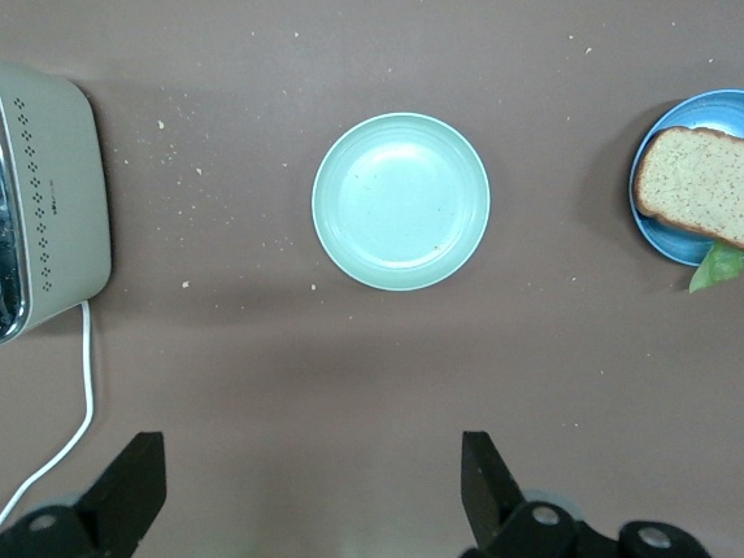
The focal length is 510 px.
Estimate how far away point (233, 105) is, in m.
0.559
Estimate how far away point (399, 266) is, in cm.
58.9
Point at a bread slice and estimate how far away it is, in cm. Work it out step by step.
Pixel: (696, 181)
Edges: (692, 232), (714, 130)
Size in the image = sqrt((714 - 692)^2 + (232 - 130)^2) = 104 px
Physical size ≈ 10.9 cm
Distance from the camera = focal length * physical size / size in the image = 510 * 10.9 / 104 = 53.5 cm
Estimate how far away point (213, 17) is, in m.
0.542
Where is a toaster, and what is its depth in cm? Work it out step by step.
Pixel: (18, 217)
Edges: (18, 65), (18, 334)
Size in the image = 334 - 65 = 269 px
Physical size ≈ 23.5 cm
Distance from the camera = focal length * physical size / size in the image = 510 * 23.5 / 269 = 44.6 cm
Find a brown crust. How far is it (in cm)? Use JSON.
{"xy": [716, 133], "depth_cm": 52.9}
